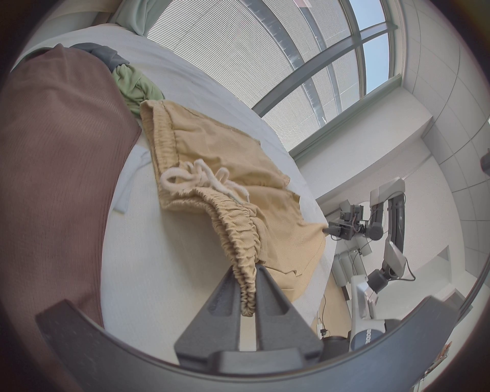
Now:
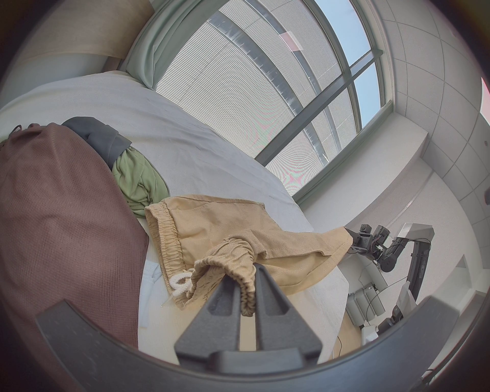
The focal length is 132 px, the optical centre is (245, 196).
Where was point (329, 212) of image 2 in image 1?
[322, 172]
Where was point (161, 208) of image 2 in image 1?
[157, 102]
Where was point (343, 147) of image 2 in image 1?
[343, 109]
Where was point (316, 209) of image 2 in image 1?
[309, 168]
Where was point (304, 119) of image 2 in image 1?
[304, 73]
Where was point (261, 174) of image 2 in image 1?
[257, 121]
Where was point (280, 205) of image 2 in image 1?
[275, 151]
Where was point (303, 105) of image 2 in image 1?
[306, 61]
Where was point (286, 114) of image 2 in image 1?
[287, 66]
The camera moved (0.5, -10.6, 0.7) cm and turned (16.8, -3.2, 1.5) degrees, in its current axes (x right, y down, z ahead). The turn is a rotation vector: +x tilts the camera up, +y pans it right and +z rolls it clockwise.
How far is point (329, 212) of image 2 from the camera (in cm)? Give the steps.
In image 1: (322, 172)
Lens distortion: too large to triangulate
Depth ≈ 185.0 cm
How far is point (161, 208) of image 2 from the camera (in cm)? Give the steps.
In image 1: (157, 102)
Lens distortion: too large to triangulate
Depth ≈ 18.6 cm
